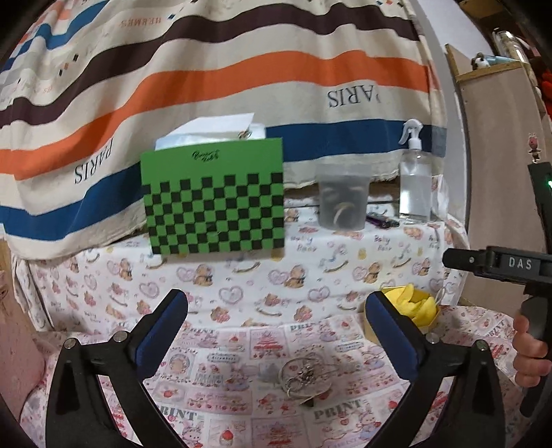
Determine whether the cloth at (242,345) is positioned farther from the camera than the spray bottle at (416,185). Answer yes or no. No
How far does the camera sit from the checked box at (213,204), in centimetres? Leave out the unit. 23.8
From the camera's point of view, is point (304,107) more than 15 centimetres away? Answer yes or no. Yes
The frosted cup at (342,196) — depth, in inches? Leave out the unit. 12.2
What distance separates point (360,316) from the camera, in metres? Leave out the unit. 0.321
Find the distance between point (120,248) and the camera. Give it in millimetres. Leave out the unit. 268
